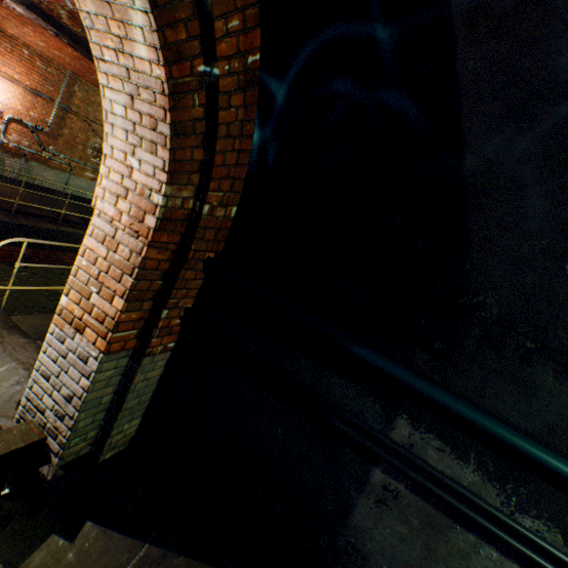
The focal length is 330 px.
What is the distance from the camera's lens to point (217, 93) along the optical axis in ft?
6.86

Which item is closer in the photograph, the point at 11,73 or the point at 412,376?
the point at 412,376

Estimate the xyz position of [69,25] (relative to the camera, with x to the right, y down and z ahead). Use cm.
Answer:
(-362, -436, 530)

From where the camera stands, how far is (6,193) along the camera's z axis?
963 centimetres

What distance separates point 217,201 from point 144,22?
1.19 m

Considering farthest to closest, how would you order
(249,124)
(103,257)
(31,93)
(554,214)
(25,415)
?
(31,93)
(25,415)
(103,257)
(249,124)
(554,214)

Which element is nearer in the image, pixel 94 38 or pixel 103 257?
pixel 94 38

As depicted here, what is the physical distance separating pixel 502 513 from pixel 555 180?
2042 mm

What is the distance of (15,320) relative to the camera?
192 inches

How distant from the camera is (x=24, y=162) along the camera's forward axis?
32.6 feet

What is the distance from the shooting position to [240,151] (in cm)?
252

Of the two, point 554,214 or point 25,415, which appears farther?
point 25,415

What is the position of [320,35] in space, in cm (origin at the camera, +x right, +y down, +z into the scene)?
(21, -148, 190)

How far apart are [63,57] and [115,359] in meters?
10.8

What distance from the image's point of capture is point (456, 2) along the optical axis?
148cm

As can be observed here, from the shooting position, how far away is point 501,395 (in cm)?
220

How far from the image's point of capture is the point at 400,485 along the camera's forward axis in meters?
2.47

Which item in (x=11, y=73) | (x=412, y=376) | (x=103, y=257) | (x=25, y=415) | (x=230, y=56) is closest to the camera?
(x=230, y=56)

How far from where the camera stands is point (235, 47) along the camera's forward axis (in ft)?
6.55

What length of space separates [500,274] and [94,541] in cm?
365

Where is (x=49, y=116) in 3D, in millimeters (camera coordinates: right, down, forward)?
(-7383, -5290, 10009)

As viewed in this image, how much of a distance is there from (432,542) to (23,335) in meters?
4.92

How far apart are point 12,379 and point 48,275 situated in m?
8.01
